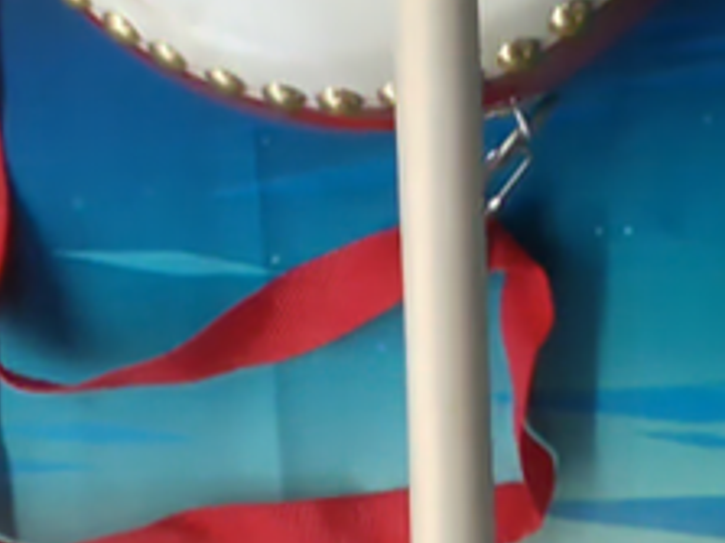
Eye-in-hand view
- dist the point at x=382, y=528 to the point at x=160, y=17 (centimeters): 19
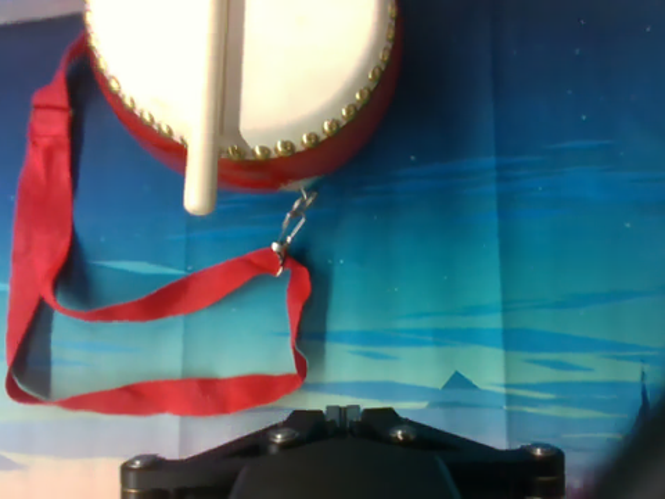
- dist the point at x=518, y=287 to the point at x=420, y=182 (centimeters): 10
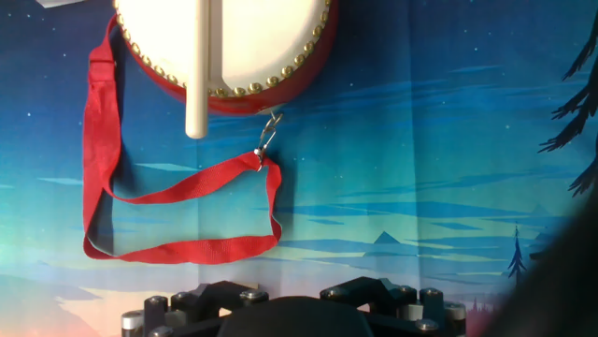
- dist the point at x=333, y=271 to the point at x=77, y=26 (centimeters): 35
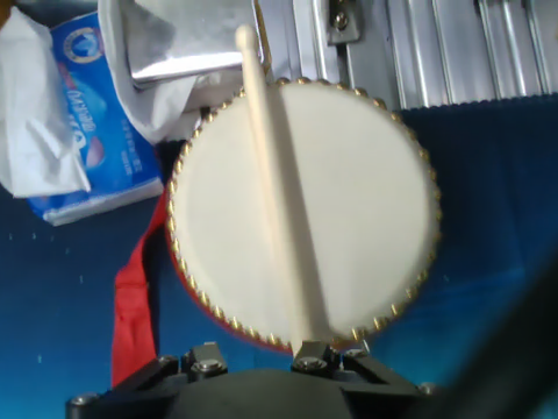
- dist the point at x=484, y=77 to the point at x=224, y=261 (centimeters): 28
